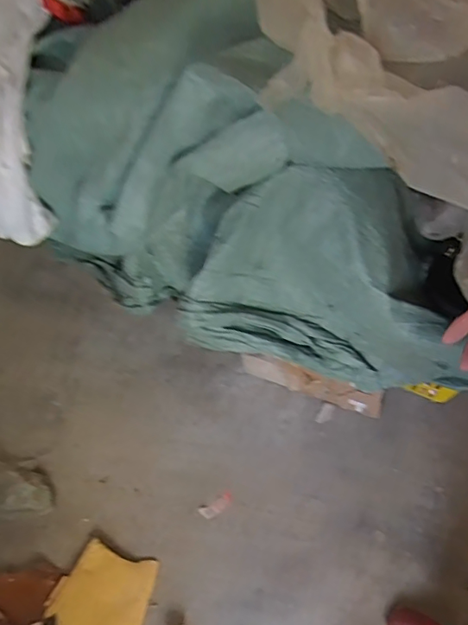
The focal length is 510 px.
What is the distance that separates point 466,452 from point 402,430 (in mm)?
176

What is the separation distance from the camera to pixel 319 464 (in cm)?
123.3

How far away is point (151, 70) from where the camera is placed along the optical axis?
0.744 m

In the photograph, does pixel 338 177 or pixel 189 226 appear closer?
pixel 338 177

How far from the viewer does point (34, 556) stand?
3.893 feet

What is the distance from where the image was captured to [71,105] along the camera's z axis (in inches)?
32.24

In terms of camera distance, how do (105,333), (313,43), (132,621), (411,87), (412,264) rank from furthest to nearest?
(105,333) > (132,621) > (412,264) > (411,87) > (313,43)

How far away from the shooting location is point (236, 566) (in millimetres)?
1128

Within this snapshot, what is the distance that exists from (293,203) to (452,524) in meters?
0.907

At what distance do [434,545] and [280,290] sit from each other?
30.35 inches

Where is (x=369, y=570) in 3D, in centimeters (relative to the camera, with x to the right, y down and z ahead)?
(32.4, 61.6, 109.0)

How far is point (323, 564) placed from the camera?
111.1 cm

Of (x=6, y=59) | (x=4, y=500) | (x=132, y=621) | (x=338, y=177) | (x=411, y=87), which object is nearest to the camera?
(x=411, y=87)

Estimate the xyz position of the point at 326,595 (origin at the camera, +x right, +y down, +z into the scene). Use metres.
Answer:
(0.219, 0.666, 1.080)

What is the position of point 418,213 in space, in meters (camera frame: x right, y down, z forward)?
(0.262, -0.130, 0.717)

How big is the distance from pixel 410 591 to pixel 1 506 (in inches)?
38.96

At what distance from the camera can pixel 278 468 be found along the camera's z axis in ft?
4.079

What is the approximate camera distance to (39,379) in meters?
1.443

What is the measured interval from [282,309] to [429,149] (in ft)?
1.099

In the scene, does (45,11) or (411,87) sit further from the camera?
(45,11)

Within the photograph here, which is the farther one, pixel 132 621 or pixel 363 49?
pixel 132 621

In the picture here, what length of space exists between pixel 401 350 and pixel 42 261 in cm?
125.7

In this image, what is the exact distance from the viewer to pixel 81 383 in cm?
142.4
